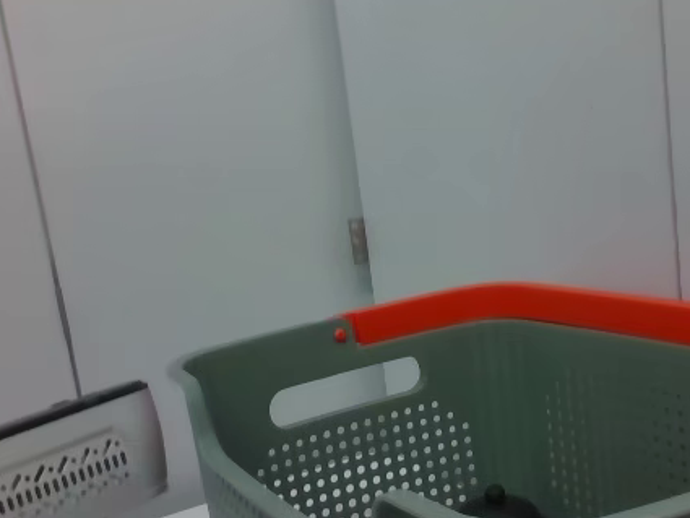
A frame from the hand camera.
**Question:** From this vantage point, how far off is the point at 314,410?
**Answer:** The depth is 35.8 inches.

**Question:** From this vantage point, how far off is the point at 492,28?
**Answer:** The depth is 25.6 inches.

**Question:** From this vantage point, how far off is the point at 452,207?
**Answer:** The depth is 28.8 inches.

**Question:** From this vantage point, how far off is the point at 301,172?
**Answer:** The depth is 33.2 inches.

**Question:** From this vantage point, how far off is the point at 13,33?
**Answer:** The depth is 29.7 inches.

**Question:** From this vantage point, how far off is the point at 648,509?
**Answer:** The depth is 11.3 inches.

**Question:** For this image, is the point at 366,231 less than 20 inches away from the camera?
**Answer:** nope

